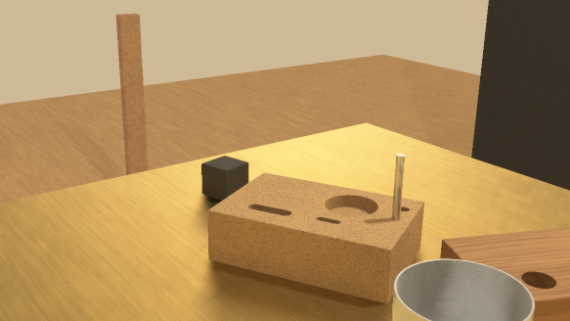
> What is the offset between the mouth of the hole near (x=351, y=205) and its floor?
~0.01 m.
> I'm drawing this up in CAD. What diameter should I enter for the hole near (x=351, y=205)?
~0.04 m.
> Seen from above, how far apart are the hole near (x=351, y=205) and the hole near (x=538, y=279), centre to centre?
~0.14 m.
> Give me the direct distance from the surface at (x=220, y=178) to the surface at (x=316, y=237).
~0.17 m.
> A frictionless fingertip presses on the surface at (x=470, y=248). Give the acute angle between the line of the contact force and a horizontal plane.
~90°.
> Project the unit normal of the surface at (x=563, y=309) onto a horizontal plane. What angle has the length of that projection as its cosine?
~0°.
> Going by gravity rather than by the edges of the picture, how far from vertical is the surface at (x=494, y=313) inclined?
~6°.
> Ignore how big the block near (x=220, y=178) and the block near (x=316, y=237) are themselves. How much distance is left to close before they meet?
~0.04 m.
